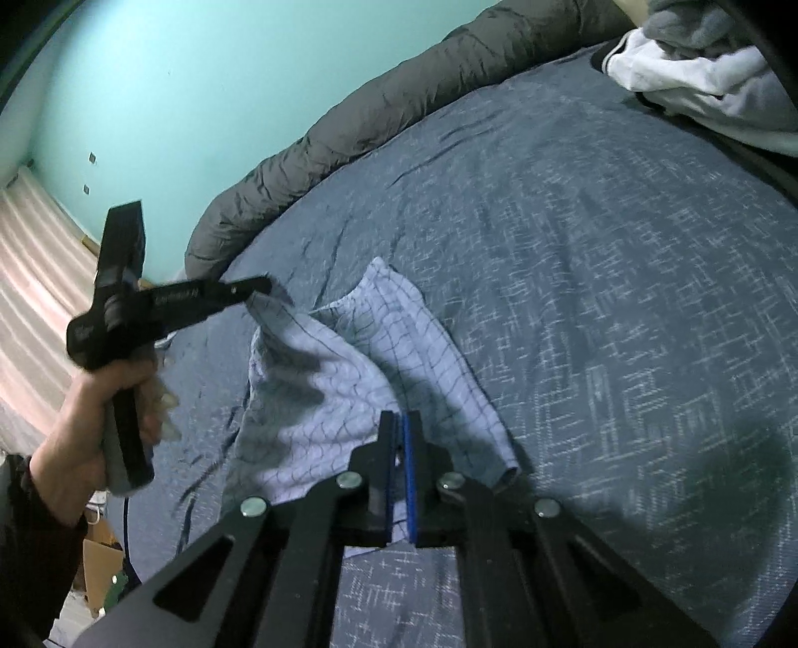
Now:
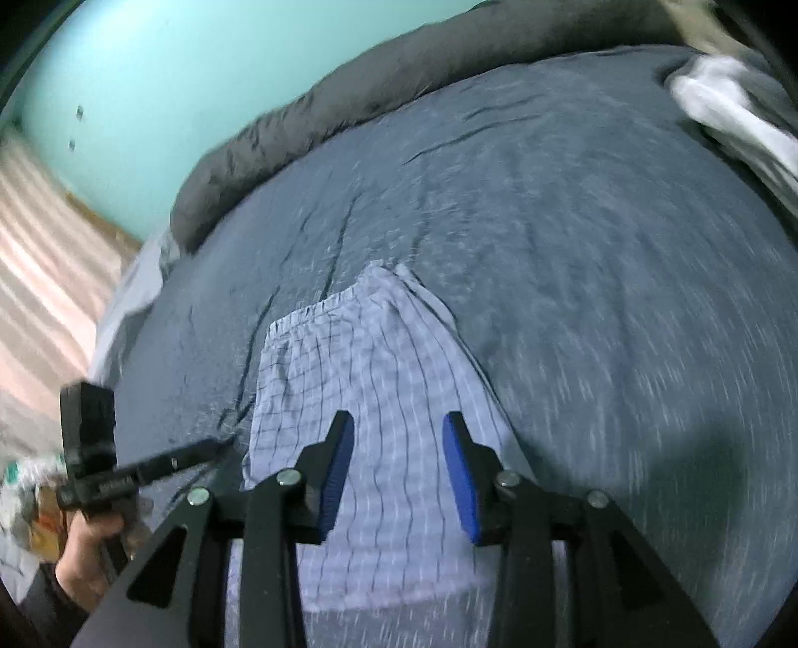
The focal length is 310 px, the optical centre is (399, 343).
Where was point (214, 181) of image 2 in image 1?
[225, 222]
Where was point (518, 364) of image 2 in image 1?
[474, 315]
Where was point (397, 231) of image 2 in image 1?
[379, 238]
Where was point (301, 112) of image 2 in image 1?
[300, 154]
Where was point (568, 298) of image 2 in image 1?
[516, 256]
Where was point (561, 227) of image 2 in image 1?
[512, 205]
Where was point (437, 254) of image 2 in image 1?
[410, 248]
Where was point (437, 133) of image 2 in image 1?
[416, 157]
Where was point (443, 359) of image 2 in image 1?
[412, 324]
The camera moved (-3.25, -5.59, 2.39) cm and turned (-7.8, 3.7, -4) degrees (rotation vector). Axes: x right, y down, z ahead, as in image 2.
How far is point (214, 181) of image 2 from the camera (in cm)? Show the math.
In image 1: (225, 222)
Lens distortion: too large to triangulate
Estimated depth ≈ 74.9 cm
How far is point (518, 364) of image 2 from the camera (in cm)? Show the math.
In image 1: (474, 315)
Lens distortion: small
With the camera's turn undone = (474, 315) rotated by (7.8, -3.7, 4) degrees = (458, 277)
Parallax in y = 277 - 364 = -87 px
Pixels from centre = 277 - 343 = -66 px
Depth = (focal length * move down - pixels from centre * move ahead) / parallax = (310 * (-5.59) - (-66) * 2.39) / (-87) = (-1732.9 - (-157.74)) / (-87) = -1575.16 / (-87) = 18.1 cm
